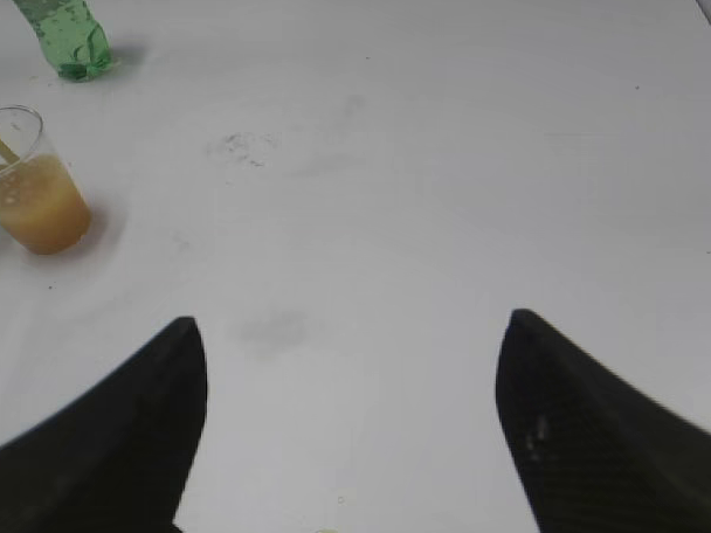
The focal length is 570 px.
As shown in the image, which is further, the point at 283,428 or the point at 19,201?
the point at 19,201

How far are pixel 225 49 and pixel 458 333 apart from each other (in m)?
0.387

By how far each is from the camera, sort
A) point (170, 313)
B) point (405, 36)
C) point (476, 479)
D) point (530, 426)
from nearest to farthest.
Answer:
point (530, 426)
point (476, 479)
point (170, 313)
point (405, 36)

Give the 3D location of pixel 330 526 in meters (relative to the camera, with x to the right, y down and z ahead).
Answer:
(-0.013, 0.136, 0.309)

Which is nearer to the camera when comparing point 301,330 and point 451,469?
point 451,469

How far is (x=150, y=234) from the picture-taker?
43.7 cm

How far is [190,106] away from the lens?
0.524m

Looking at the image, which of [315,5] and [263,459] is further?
[315,5]

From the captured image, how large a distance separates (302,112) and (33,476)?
1.523 ft

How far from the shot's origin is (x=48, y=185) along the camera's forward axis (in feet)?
1.279

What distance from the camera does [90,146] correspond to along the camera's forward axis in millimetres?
504

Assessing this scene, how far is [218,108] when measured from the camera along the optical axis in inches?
20.45

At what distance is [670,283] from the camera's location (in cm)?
37.1

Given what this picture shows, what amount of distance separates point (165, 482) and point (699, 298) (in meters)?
0.363

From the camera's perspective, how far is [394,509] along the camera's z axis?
0.311m

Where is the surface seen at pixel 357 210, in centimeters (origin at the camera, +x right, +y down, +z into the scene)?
(0.1, -4.2, 43.1)

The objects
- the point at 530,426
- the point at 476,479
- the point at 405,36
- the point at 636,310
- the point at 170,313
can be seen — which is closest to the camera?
the point at 530,426

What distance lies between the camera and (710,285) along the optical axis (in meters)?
0.368

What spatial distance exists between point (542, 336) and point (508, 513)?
0.233 meters

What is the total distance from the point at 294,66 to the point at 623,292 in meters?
0.357

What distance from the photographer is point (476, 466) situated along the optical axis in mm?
318

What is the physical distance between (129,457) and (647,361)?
33.2 centimetres

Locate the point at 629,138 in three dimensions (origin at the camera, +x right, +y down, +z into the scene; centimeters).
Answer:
(21.5, -10.0, 44.7)
